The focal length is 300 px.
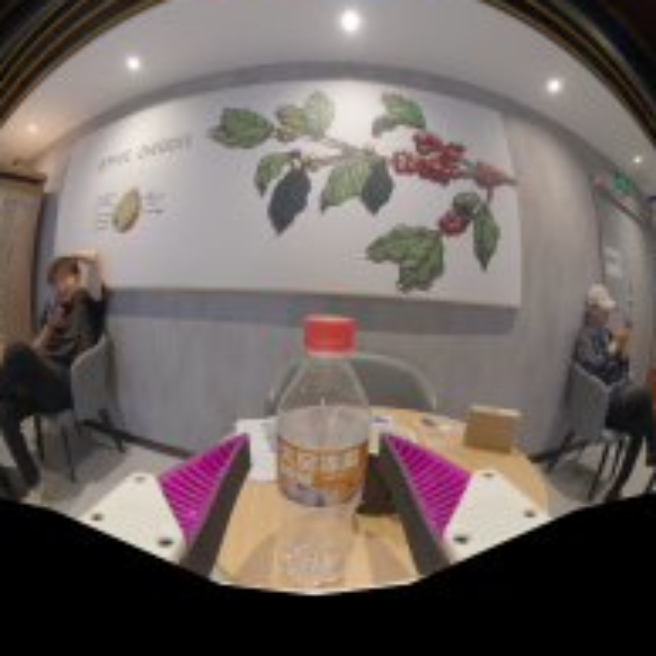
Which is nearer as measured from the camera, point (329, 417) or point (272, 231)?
point (329, 417)

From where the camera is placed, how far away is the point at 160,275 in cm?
135.6

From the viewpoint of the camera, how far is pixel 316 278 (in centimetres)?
134.6

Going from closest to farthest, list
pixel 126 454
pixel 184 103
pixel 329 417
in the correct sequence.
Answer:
pixel 329 417
pixel 184 103
pixel 126 454

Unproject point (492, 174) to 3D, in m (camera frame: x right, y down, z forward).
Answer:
(0.901, -0.828, 1.257)

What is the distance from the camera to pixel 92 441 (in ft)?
4.631

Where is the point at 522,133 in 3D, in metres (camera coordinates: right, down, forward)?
(1.278, -1.243, 1.243)

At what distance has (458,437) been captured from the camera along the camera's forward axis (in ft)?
1.708

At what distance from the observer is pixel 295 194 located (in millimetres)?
1299

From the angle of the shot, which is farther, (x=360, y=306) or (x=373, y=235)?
(x=360, y=306)

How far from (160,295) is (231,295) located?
0.434 metres

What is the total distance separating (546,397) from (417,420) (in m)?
1.468

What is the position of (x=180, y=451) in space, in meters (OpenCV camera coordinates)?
(-0.897, 0.765, 1.545)

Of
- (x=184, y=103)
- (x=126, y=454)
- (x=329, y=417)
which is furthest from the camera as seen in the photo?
(x=126, y=454)

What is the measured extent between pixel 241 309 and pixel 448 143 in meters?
1.402

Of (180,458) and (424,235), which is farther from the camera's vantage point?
(180,458)

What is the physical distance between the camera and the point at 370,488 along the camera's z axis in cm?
31.0

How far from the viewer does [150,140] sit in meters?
1.258

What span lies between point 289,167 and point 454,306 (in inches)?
41.90

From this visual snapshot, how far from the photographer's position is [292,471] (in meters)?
0.166

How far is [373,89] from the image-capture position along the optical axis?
3.977ft

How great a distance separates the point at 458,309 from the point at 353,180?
81.1cm

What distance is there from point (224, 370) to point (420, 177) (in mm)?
1404
